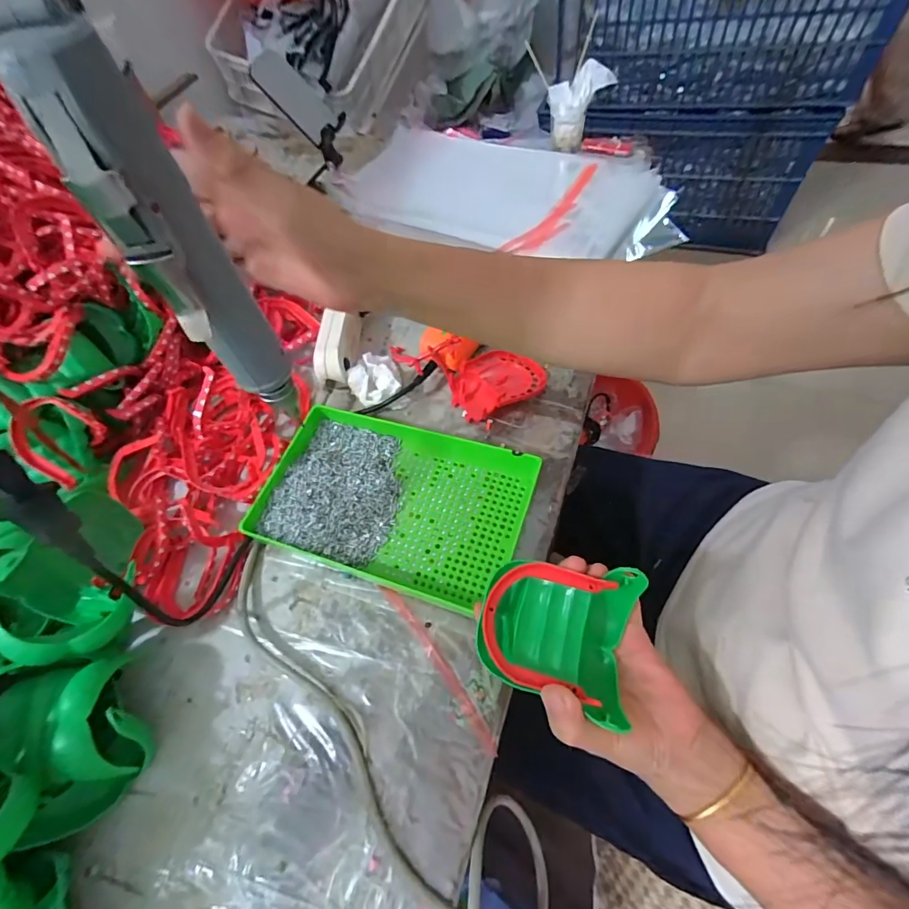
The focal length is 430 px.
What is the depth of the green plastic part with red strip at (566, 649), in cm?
29.3
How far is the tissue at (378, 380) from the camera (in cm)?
48.7
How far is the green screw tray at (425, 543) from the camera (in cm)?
40.9
